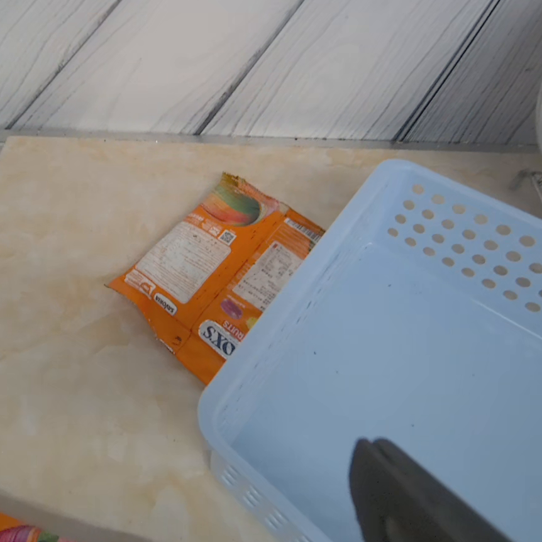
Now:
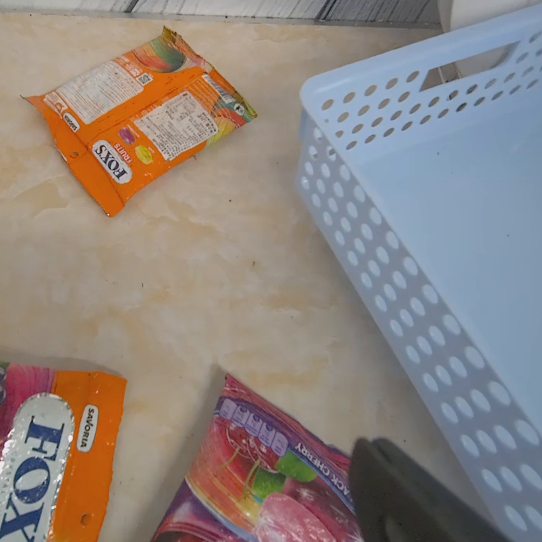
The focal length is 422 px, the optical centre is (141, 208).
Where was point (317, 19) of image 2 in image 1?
[394, 141]
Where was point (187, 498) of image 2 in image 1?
out of view
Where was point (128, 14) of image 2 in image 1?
[197, 137]
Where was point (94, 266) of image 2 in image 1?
[154, 420]
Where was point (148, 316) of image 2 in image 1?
[213, 489]
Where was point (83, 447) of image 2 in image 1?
out of view
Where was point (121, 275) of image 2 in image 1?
[184, 433]
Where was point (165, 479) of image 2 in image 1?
out of view
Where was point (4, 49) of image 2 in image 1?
[77, 174]
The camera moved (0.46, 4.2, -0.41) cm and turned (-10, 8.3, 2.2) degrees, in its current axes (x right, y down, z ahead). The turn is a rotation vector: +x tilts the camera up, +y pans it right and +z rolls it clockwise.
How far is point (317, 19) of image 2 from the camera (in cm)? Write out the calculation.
Same point in image 1: (394, 141)
Lens distortion: small, but non-square pixels can throw off triangulation
Estimated depth ≈ 48.7 cm
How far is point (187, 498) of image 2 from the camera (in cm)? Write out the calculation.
Same point in image 1: out of view, so can't triangulate
Estimated depth ≈ 22.8 cm
